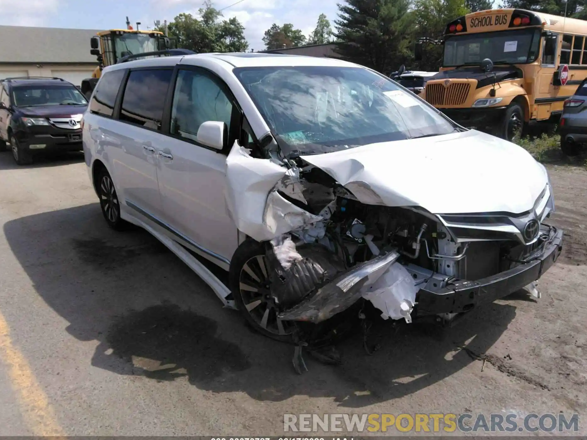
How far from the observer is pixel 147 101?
4982 mm

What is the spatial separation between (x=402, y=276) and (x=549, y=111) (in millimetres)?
10937

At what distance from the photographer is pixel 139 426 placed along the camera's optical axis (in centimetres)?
289

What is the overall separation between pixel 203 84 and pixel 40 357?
2.49 m

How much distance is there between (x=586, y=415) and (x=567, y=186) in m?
5.99

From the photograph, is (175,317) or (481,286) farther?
(175,317)

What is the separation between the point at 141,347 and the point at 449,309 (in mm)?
2265

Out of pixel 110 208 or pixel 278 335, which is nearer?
pixel 278 335

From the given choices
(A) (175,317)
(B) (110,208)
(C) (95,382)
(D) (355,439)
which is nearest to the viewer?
(D) (355,439)

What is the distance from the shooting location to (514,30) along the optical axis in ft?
36.8

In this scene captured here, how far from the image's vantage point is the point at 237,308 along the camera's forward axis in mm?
3732

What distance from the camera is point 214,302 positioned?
4381 millimetres

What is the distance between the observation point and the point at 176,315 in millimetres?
4157

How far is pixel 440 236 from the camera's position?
299cm

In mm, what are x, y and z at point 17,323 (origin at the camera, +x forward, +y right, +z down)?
(4086, -2312, 866)

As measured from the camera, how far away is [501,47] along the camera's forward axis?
1148 cm

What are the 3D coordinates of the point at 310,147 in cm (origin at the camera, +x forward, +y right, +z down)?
(352, 12, -52)

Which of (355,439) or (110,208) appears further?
(110,208)

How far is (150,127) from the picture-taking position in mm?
4816

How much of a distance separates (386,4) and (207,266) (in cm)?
3395

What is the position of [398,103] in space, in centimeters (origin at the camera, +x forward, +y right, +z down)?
(446, 96, -106)

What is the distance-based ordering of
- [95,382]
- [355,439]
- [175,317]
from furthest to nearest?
[175,317]
[95,382]
[355,439]

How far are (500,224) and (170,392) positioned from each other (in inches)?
92.8
